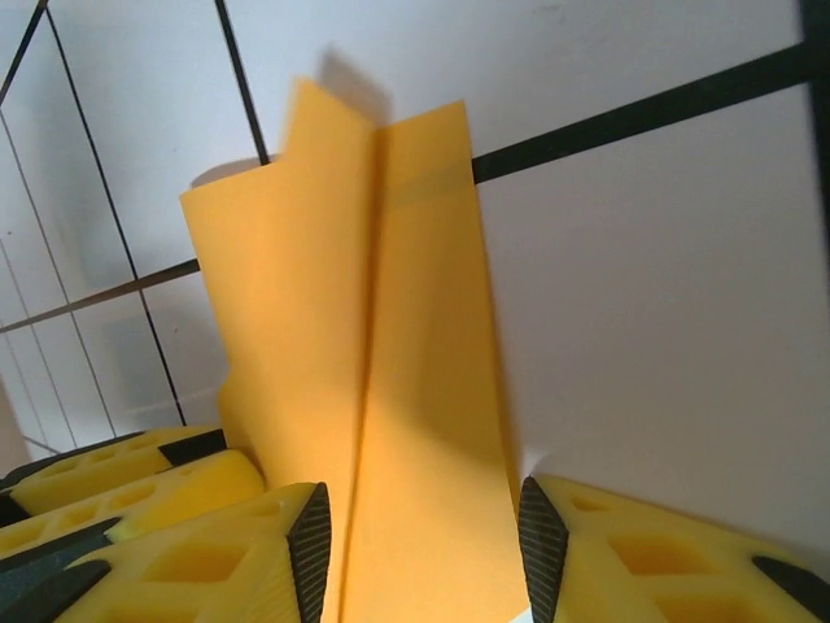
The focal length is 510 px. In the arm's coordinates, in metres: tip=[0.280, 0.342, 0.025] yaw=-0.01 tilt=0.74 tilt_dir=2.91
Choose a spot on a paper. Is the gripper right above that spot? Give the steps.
Paper: pixel (378, 326)
Going straight down, the gripper lands at: (466, 475)
Offset right in the image ≈ -0.021 m
Offset up in the image ≈ 0.027 m
Image right, in the arm's axes = (cos(yaw), sin(yaw)) = (cos(-0.01), sin(-0.01)) = (1.000, -0.010)
Image up, in the arm's axes = (-sin(yaw), cos(yaw)) = (0.010, 1.000)
Move = offset right · image right + offset up · image up = -0.021 · (1.000, -0.010) + 0.027 · (0.010, 1.000) = (-0.021, 0.027) m
Goal = tip + move = (0.280, 0.342) + (-0.021, 0.027) = (0.259, 0.369) m
Distance to move = √((-0.021)² + 0.027²) = 0.034 m
Lined up (within 0.02 m)? 0.034 ≥ 0.02, so no
